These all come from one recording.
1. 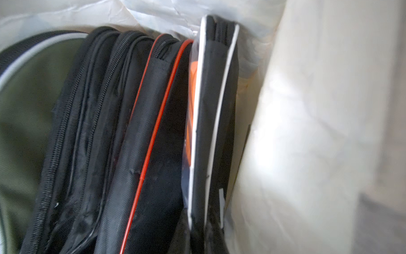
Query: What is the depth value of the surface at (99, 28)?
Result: 0.121 m from the camera.
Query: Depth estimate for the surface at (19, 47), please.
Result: Depth: 0.103 m.
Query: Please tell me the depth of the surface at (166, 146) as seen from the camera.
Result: Its depth is about 0.107 m.
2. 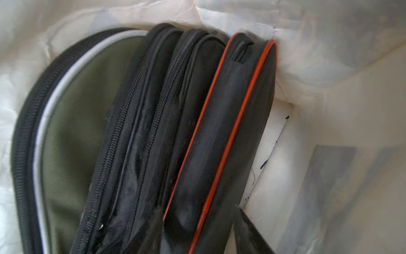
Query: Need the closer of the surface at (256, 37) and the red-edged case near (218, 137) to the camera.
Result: The nearer one is the red-edged case near (218, 137).
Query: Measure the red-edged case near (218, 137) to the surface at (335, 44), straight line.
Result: Around 0.095 m, point to point.
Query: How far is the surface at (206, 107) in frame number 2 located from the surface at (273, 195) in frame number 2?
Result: Looks like 0.185 m.
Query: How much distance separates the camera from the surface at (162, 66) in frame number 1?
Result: Estimated at 0.105 m.
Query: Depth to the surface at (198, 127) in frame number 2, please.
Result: I'd say 0.108 m.
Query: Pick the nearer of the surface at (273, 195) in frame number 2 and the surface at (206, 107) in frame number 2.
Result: The surface at (206, 107) in frame number 2 is closest.
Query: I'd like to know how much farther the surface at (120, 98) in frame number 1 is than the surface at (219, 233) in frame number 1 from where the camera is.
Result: Close to 0.051 m.
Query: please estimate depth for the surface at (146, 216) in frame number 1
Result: 0.103 m, roughly.
